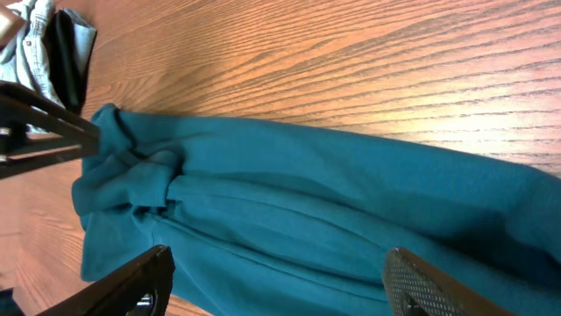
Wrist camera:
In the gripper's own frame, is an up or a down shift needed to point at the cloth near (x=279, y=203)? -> Move the gripper down.
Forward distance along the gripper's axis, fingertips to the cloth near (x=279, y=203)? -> About 146mm, forward only.
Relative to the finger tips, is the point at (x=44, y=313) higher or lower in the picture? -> The point at (x=44, y=313) is lower in the picture.
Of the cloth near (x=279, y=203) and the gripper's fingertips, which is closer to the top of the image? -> The cloth near (x=279, y=203) is nearer the top of the image than the gripper's fingertips.
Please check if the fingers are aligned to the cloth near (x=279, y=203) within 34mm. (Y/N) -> N.
